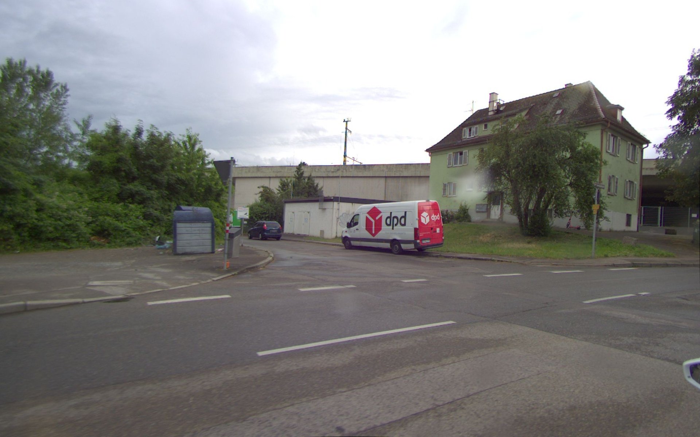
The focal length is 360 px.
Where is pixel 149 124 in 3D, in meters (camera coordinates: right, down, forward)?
(-12.63, -5.80, 22.31)

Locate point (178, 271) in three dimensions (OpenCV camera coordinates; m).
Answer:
(-4.60, 1.27, 9.46)

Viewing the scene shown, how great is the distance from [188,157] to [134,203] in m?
5.92

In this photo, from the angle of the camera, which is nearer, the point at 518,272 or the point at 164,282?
the point at 164,282

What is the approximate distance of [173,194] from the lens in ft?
74.8

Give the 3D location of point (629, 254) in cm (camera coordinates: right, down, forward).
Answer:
(1225, 142, 1590)

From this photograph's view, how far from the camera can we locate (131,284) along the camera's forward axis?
25.3ft

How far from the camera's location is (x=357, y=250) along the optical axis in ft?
59.4

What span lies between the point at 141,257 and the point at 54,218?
6278 millimetres

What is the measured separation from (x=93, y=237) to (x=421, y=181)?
136 feet

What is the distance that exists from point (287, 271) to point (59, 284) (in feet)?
17.3

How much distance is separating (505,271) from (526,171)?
11.1 meters

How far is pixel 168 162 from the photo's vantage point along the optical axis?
20.8 metres

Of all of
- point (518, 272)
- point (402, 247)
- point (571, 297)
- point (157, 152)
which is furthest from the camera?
point (157, 152)

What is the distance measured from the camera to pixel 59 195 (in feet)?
53.4

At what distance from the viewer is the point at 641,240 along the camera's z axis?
68.8 ft

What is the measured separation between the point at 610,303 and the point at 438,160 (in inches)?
1239

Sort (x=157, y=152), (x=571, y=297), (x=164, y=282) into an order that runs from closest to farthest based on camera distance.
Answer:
(x=571, y=297) < (x=164, y=282) < (x=157, y=152)

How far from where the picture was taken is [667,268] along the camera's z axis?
1303 cm

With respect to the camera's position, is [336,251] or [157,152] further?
[157,152]

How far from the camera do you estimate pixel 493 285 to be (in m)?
8.74

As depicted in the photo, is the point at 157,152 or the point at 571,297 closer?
the point at 571,297

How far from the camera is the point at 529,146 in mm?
20709
